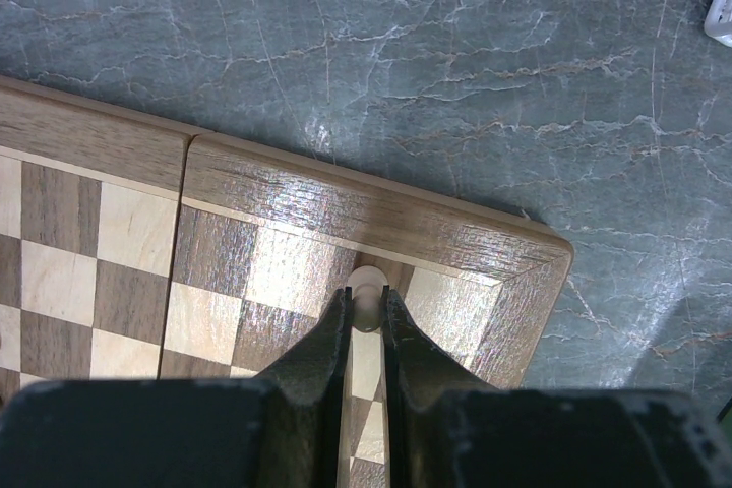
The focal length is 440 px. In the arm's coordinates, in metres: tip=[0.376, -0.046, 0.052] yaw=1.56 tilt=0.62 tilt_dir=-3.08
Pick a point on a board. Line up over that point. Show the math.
Board: pixel (343, 203)
Going straight down, the gripper lands at: (374, 263)
Error right in the image ≈ -0.009 m
Error up in the image ≈ 0.030 m
Image right, in the arm's axes = (cos(yaw), sin(yaw)) = (cos(1.56), sin(1.56)) = (0.011, 1.000)
Image up, in the arm's axes = (-sin(yaw), cos(yaw)) = (-1.000, 0.011)
Move = error right × image right + error up × image up = -0.009 × (0.011, 1.000) + 0.030 × (-1.000, 0.011) = (-0.030, -0.009) m
Target = tip + move = (0.376, -0.046) + (-0.030, -0.009) = (0.346, -0.055) m
Distance to move = √((-0.030)² + (-0.009)²) = 0.031 m
Lined up already (within 0.02 m)? 0.031 ≥ 0.02, so no
